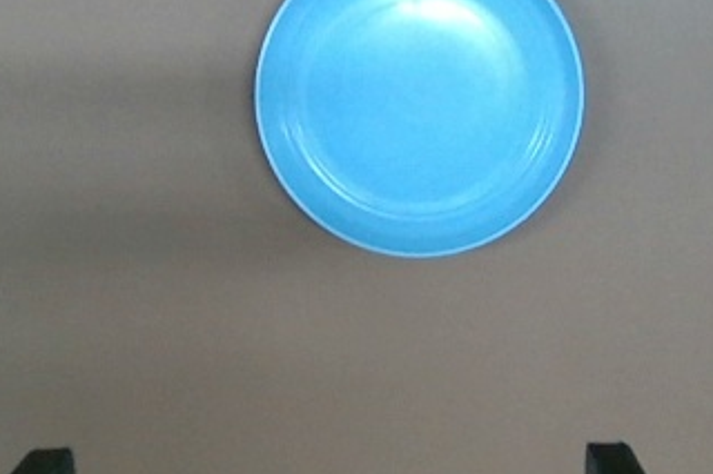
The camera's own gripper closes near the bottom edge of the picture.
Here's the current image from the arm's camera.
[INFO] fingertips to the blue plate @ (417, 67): 385 millimeters
